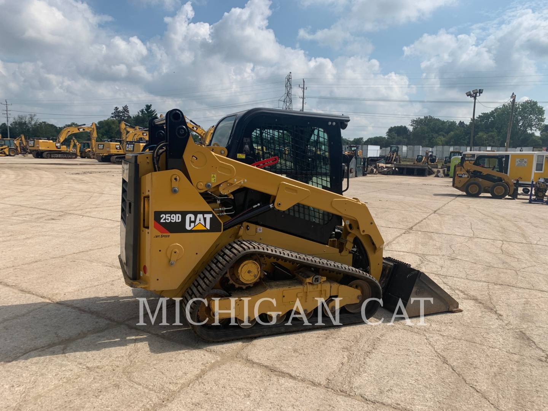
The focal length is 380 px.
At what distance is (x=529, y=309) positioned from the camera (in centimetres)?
490

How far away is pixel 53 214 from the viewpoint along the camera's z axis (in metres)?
10.6

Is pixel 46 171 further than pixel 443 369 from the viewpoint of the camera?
Yes

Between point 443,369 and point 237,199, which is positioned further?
point 237,199

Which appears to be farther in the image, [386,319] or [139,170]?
[386,319]

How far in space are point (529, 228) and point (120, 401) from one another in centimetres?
1158

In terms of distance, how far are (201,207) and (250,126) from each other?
3.72 feet

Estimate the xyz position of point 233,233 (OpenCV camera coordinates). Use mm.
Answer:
(-421, 289, 4020)

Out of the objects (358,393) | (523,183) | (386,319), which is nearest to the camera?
(358,393)

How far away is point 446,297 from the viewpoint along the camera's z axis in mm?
4727

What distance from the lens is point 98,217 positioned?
10422 mm

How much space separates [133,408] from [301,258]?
1.97m

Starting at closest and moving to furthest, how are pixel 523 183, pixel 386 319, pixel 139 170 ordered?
pixel 139 170
pixel 386 319
pixel 523 183

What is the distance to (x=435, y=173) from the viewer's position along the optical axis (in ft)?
131

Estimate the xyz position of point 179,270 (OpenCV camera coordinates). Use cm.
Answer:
(-90, 61, 363)

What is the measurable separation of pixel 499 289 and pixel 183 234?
4.73 m

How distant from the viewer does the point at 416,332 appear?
163 inches

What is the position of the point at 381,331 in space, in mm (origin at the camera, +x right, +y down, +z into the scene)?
(1166, 1364, 4148)

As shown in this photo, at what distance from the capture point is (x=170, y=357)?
344 centimetres

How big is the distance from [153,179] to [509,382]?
353cm

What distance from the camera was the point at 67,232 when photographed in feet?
27.7

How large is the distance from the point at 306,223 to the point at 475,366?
2.13 m

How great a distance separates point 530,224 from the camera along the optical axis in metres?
11.5
